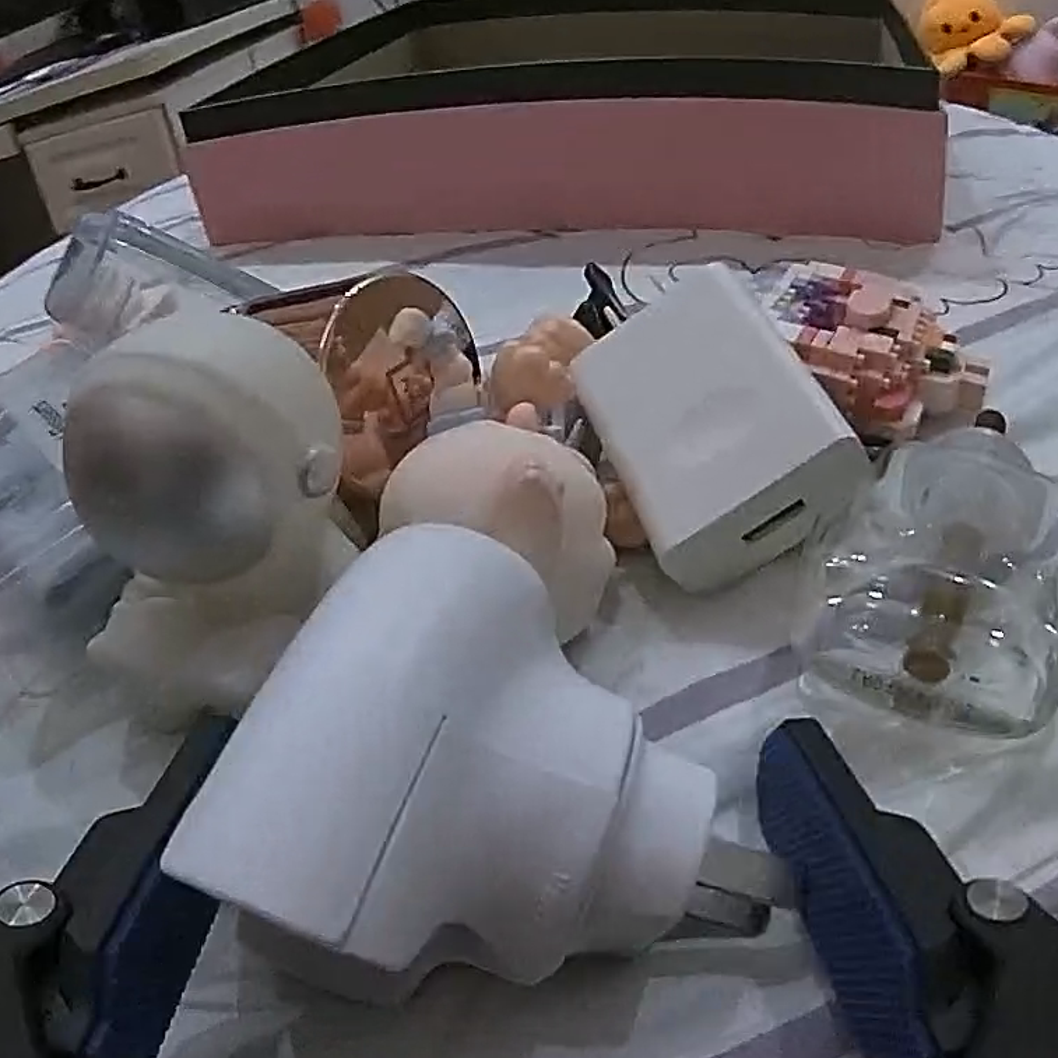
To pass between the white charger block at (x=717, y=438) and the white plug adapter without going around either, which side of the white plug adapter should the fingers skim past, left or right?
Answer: right
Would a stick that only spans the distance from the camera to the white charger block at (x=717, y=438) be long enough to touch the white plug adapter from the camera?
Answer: yes
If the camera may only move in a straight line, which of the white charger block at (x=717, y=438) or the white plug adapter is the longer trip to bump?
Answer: the white charger block
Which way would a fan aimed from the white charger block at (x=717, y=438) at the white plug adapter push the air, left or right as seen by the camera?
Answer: left
